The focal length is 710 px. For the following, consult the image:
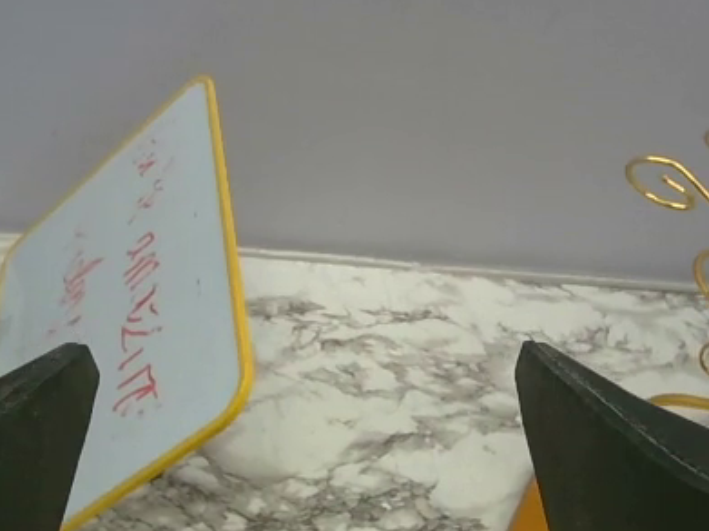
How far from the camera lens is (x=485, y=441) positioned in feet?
2.252

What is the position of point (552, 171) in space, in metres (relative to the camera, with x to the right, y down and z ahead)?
(0.223, -0.107, 0.809)

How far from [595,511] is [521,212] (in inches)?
30.13

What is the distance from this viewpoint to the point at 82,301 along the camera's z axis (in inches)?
20.45

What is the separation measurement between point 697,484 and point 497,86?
677 mm

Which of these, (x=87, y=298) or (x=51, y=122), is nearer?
(x=87, y=298)

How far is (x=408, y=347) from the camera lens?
2.478 ft

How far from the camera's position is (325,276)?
2.638 ft

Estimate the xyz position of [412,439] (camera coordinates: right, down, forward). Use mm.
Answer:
(54, 163, 666)

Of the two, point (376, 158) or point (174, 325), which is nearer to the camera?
point (174, 325)

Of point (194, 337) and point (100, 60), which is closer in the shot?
point (194, 337)

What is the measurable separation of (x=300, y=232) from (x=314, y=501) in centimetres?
32.2

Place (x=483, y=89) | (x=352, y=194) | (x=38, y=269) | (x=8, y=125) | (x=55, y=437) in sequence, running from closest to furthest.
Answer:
(x=55, y=437) → (x=38, y=269) → (x=8, y=125) → (x=483, y=89) → (x=352, y=194)

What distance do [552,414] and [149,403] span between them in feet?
1.041

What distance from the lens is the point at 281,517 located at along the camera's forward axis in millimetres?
574

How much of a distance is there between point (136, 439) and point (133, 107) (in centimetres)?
37.7

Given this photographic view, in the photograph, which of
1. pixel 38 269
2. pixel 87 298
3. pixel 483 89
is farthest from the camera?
pixel 483 89

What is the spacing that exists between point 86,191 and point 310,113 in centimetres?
22.6

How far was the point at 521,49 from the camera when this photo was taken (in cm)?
68.8

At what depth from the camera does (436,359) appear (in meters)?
0.752

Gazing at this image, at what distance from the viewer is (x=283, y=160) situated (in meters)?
0.737

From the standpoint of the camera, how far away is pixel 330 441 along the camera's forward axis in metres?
0.642

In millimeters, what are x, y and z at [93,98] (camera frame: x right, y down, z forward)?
(-241, -154, 650)
